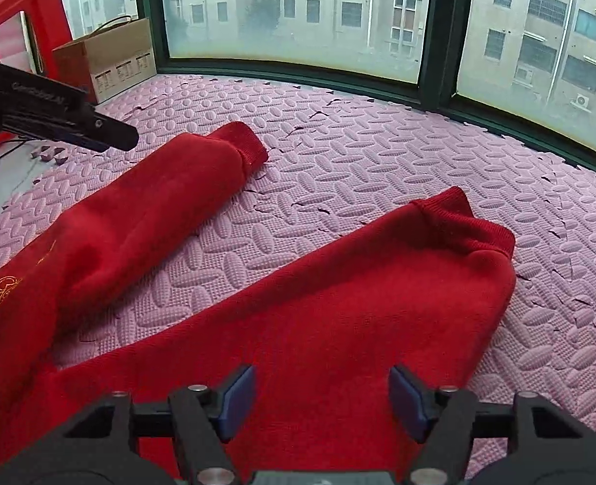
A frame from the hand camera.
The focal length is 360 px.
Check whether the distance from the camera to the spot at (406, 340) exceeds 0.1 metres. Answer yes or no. yes
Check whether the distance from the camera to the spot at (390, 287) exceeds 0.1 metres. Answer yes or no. yes
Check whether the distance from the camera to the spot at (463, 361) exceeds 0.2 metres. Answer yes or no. no
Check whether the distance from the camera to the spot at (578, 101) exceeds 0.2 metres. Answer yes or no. yes
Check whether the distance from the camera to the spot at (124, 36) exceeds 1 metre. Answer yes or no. no
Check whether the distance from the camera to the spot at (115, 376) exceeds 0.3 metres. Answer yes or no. no
